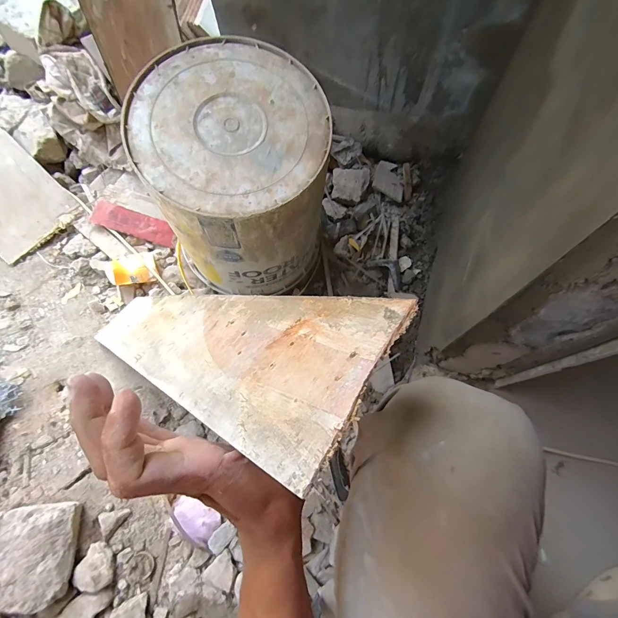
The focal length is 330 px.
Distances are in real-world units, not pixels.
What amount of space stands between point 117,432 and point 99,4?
2.294 feet

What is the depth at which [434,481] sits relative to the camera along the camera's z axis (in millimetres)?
205

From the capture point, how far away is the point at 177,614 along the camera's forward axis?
1.849 ft

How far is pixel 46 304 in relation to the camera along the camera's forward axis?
2.429 feet

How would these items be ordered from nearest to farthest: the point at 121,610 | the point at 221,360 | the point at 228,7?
the point at 221,360, the point at 121,610, the point at 228,7

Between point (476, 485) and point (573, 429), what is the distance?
0.552 metres

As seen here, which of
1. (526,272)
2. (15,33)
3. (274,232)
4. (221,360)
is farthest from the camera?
(15,33)

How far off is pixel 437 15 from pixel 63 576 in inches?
44.55

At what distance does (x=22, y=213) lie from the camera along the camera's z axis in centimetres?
77.3

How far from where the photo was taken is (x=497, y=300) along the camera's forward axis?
1.190 feet

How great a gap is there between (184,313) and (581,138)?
445 millimetres

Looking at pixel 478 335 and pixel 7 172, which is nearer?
pixel 478 335

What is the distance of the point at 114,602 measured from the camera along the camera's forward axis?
54.7cm

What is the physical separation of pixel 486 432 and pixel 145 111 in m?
0.512

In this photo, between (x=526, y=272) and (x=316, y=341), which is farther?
(x=526, y=272)

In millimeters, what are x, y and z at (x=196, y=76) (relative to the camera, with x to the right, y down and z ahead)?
(-151, -313, 439)

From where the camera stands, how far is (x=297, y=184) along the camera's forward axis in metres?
0.417

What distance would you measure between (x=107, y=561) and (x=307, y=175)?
2.301 feet

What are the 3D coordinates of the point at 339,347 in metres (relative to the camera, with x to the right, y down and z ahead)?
(0.018, 0.023, 0.192)

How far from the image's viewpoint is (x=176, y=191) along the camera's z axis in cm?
40.5

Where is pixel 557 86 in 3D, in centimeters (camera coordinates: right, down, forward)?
(27.7, -24.8, 36.3)

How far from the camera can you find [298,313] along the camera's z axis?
0.246 m

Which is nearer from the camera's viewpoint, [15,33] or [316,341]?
[316,341]
